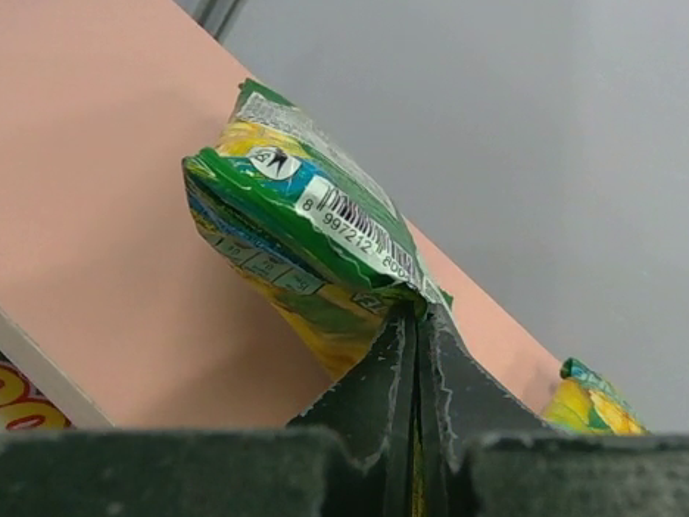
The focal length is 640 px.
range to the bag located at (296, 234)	127 mm
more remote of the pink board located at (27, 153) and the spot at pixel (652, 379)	the spot at pixel (652, 379)
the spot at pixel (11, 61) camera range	244 mm
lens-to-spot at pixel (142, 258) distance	213 mm
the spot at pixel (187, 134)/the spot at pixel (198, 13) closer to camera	the spot at pixel (187, 134)
